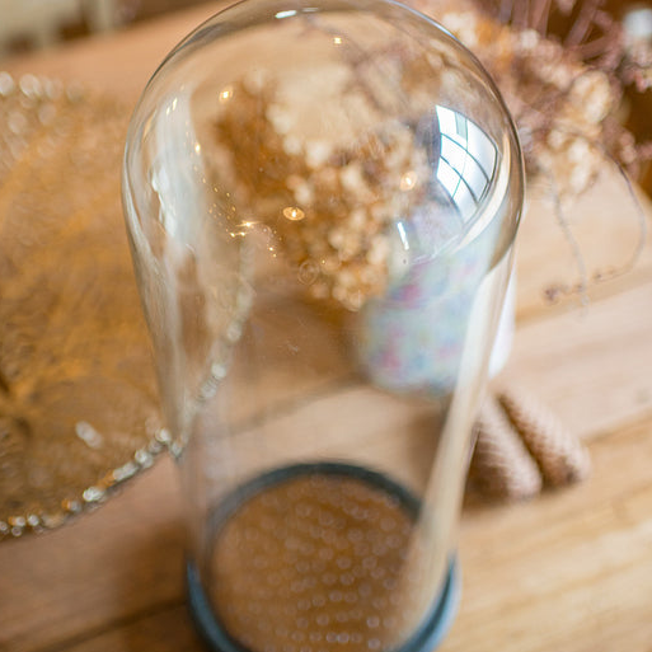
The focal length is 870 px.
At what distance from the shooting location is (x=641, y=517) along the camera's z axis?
2.04 ft

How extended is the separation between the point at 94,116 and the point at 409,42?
37 centimetres

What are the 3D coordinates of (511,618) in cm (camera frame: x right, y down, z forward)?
(12, 19, 57)

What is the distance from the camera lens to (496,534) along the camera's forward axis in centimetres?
61

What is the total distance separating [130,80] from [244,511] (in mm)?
491

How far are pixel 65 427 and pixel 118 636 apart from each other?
0.46ft

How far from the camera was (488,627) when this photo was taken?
1.86 ft

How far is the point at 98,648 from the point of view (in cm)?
56

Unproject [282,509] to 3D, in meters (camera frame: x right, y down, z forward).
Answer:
(-0.03, 0.13, 0.60)

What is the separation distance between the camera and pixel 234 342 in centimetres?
55

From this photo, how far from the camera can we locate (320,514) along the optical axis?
60 cm

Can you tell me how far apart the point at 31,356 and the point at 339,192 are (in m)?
0.28

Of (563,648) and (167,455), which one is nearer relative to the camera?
(563,648)

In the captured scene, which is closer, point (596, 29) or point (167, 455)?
point (167, 455)

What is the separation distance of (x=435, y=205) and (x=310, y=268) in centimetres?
11

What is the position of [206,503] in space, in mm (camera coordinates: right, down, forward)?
(-83, 123, 603)

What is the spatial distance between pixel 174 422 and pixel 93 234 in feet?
0.74

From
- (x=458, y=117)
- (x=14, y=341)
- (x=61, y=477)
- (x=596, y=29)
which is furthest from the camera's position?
(x=596, y=29)

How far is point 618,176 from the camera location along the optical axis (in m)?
0.79

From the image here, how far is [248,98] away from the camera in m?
0.46

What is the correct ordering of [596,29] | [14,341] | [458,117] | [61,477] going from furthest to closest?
[596,29] → [14,341] → [61,477] → [458,117]

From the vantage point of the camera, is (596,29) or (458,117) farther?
(596,29)

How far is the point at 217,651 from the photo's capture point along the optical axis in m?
0.54
